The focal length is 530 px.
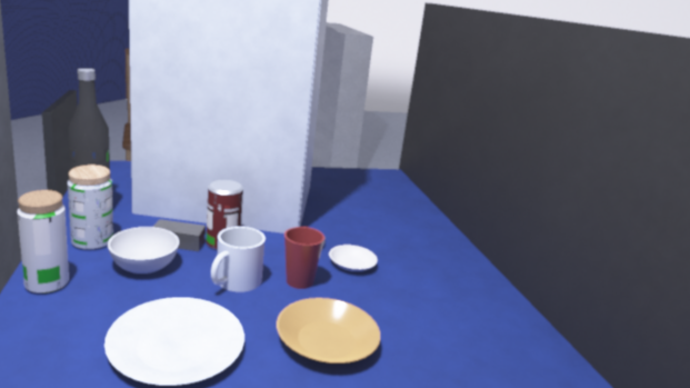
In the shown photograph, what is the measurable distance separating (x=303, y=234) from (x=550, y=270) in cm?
40.9

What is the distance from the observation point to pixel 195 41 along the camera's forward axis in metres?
0.962

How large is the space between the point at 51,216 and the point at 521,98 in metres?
0.820

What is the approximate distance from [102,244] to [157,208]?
16.8 centimetres

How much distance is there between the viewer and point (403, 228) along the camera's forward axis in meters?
1.200

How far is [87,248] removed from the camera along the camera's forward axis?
3.046ft

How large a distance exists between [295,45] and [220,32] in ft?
0.461

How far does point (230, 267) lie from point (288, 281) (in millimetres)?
109

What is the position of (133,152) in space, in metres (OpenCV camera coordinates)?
(-0.429, -0.083, 1.045)

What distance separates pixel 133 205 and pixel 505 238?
0.746m

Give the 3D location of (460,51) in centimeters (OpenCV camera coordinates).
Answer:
(25.8, -32.2, 122.8)

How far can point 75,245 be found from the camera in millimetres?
930

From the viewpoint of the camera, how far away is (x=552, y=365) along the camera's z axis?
82.5cm

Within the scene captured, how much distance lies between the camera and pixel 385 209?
128.7cm

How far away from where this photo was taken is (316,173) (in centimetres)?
145.9

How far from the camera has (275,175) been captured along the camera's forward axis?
1056mm

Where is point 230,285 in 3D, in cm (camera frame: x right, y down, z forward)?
(-19.0, 15.1, 87.8)

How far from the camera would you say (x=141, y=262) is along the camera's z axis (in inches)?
33.41
